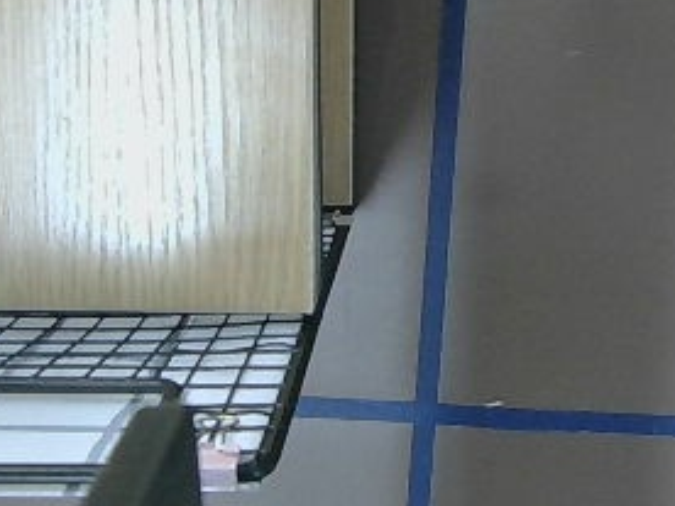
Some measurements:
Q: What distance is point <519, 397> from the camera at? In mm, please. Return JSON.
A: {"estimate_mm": 494}
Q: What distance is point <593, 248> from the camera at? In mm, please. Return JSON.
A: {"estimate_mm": 478}
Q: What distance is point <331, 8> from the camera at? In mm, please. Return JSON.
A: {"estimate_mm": 416}
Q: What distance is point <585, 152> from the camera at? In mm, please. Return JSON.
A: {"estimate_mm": 469}
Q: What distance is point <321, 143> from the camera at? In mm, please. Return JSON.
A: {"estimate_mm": 411}
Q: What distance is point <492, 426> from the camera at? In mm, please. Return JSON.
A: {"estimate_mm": 498}
